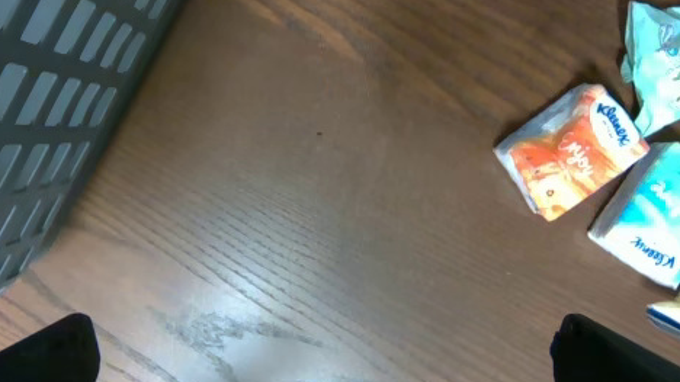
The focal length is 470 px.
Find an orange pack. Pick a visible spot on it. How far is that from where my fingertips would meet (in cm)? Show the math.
Where the fingertips would meet: pixel (315, 343), depth ≈ 9.5 cm
Orange pack: pixel (576, 145), depth ≈ 27.4 cm
Forward = object depth - fingertip depth = 27.4 - 9.5 = 17.9 cm
Right of the fingertips ≈ 15.0 cm
Down from the fingertips ≈ -5.2 cm
Total distance = √(forward² + right² + down²) = √(17.9² + 15.0² + (-5.2)²) = 23.9 cm
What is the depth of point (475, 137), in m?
0.31
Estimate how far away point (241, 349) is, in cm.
32.5
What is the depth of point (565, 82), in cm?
30.6
